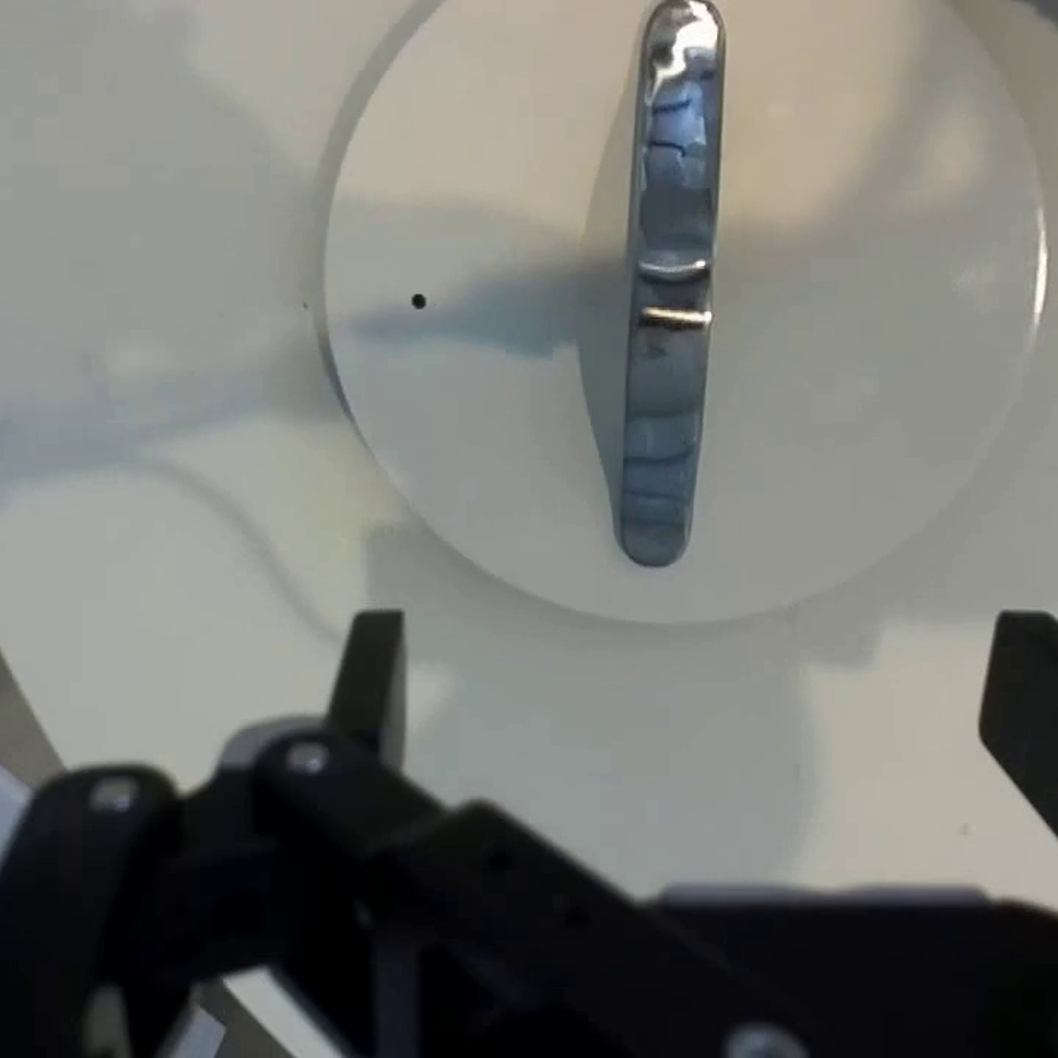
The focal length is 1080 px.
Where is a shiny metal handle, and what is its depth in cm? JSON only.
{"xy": [681, 46], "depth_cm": 28.4}
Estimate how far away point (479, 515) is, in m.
0.357
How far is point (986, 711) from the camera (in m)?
0.161
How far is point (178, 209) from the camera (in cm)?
33.7
